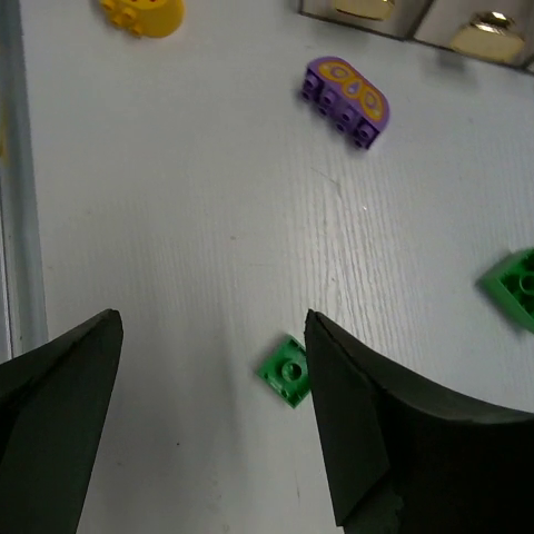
Question: If someone behind the camera can't find the purple brick near [345, 97], should I say check to the left or right of the small green brick near [523, 284]?
Answer: Left.

Question: In image pixels, stepping by dx = x of the purple brick near [345, 97] minus x of the small green brick near [523, 284] moves you which way, right or left?
Answer: Left.

Question: If you slide a sheet of paper up over the printed photo from its bottom edge, which of the small green lego near [283, 369] or the purple brick near [345, 97] gets hidden first?
Answer: The small green lego.

